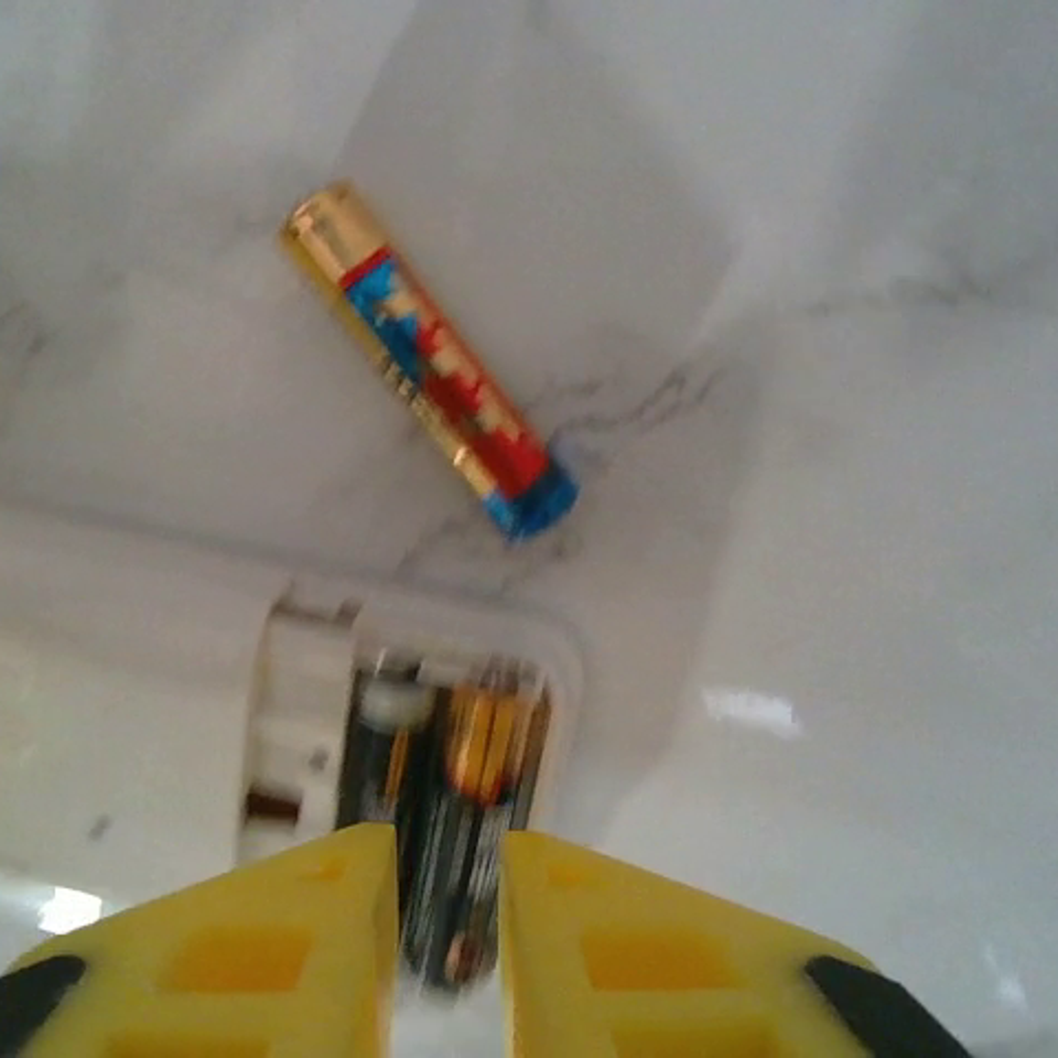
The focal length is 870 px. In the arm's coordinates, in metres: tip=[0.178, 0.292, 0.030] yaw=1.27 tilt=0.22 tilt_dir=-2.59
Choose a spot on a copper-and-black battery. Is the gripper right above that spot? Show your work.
Copper-and-black battery: pixel (494, 728)
Spot straight below the gripper: (461, 820)
Gap right in the picture: about 0.003 m
Gap up in the picture: about 0.013 m
Picture right, in the arm's axes = (cos(yaw), sin(yaw)) = (cos(1.27), sin(1.27)) = (0.296, 0.955)
Picture up, in the arm's axes = (-sin(yaw), cos(yaw)) = (-0.955, 0.296)
Move = gap right * picture right + gap up * picture up = 0.003 * (0.296, 0.955) + 0.013 * (-0.955, 0.296) = (-0.012, 0.007) m
New position = tip + move = (0.178, 0.292) + (-0.012, 0.007) = (0.166, 0.299) m
Length of the move = sqrt((-0.012)^2 + 0.007^2) = 0.014 m
Lined up (within 0.02 m)? 0.014 < 0.02, so yes
